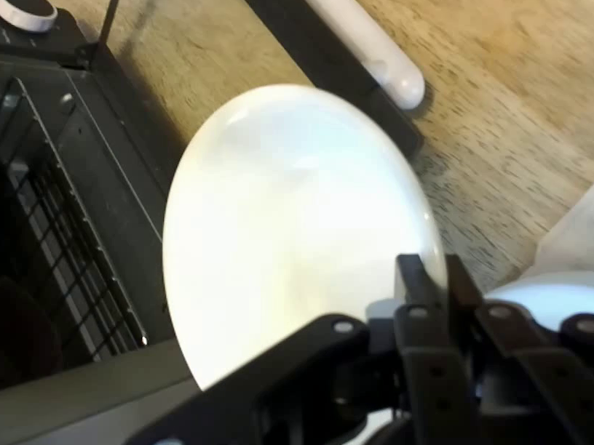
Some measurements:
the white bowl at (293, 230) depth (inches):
8.4
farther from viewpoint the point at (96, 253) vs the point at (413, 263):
point at (96, 253)
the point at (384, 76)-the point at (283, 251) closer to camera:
point at (283, 251)
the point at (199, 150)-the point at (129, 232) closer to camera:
point at (199, 150)
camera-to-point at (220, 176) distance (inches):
8.2
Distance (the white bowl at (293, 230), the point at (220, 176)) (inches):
1.4
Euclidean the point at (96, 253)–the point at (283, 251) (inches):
7.0
